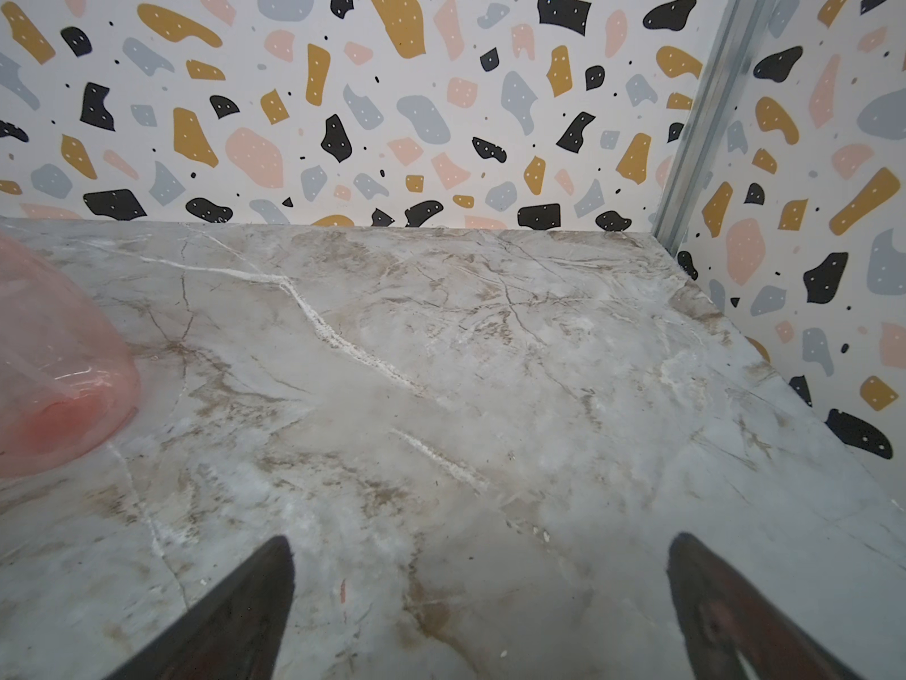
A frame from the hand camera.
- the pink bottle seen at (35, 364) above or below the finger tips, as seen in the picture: Above.
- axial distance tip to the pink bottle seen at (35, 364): 9.3 cm.
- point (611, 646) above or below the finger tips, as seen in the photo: Below.
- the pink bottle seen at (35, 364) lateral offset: 21.5 cm left.
